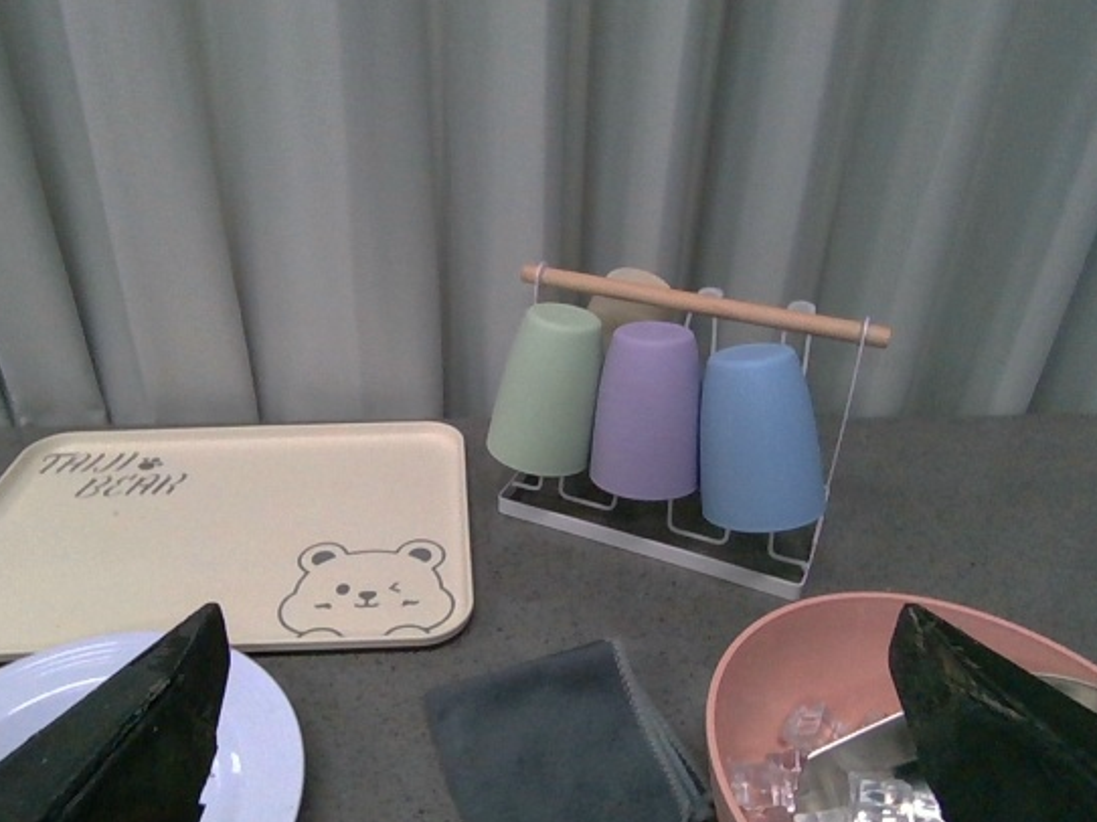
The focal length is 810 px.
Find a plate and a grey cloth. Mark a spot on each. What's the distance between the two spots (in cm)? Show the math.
Plate: pixel (264, 778), depth ≈ 39.3 cm
Grey cloth: pixel (561, 760), depth ≈ 42.5 cm
Offset across the image ≈ 14.9 cm
Depth offset = 42.5 − 39.3 = 3.2 cm
Total distance = √(offset across the image² + depth offset²) = √(14.9² + 3.2²) = 15.2 cm
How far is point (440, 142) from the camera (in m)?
0.66
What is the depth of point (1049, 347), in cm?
75.0
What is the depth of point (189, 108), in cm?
61.6
